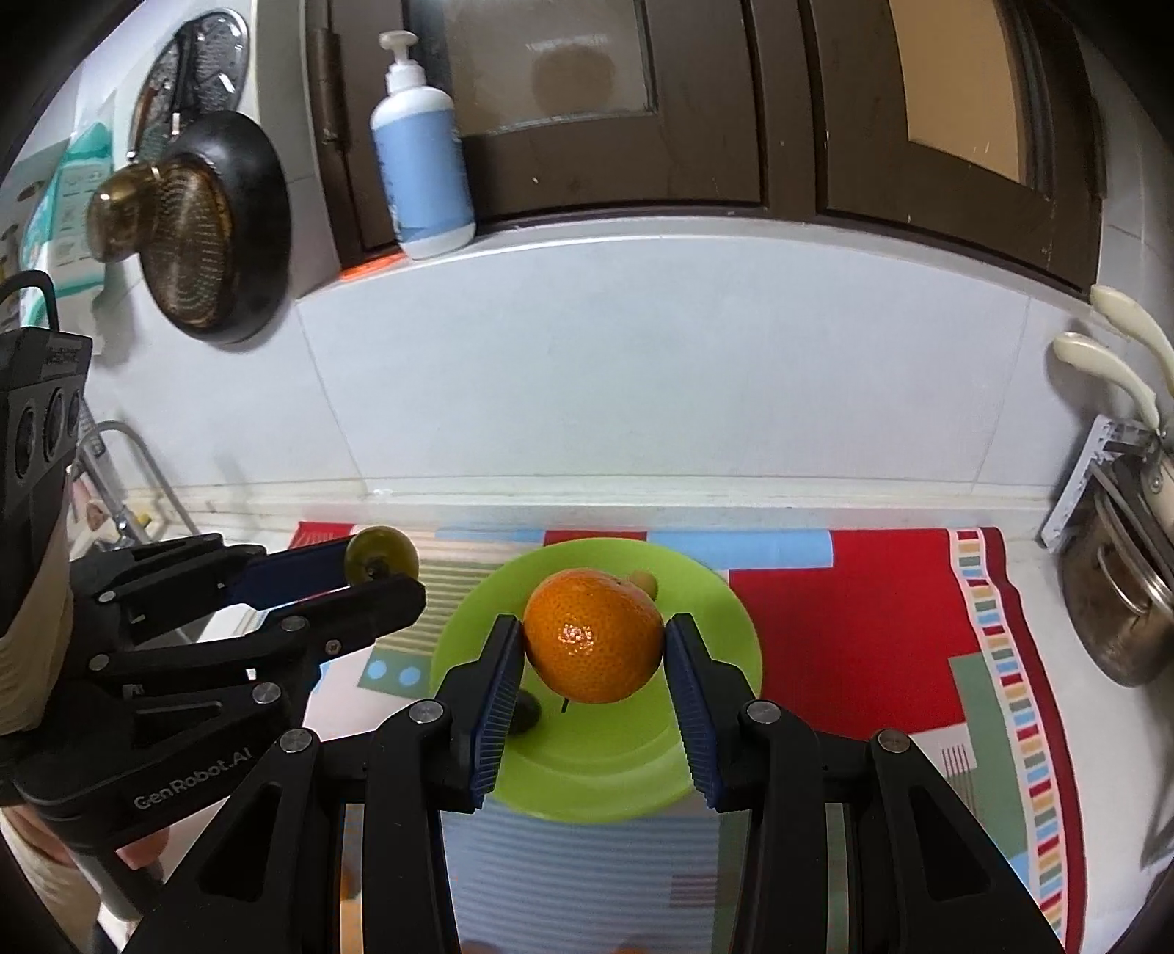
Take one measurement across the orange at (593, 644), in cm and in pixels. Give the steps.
True span ≈ 3.6 cm
Edges: (593, 569), (593, 702)
Span in pixels = 702 - 569 = 133 px
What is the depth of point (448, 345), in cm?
30.3
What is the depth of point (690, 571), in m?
0.329
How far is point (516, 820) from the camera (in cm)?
21.6
